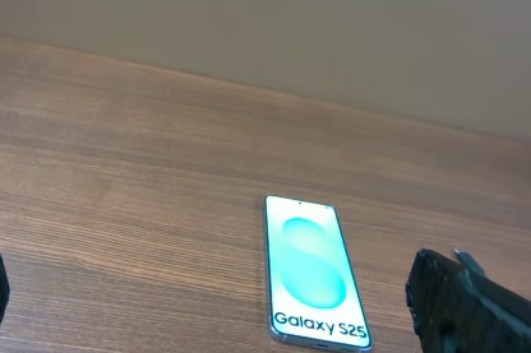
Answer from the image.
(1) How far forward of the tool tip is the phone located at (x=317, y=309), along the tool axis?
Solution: 13.5 centimeters.
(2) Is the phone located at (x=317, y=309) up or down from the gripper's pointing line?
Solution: Down.
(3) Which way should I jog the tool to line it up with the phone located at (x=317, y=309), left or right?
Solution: Right.
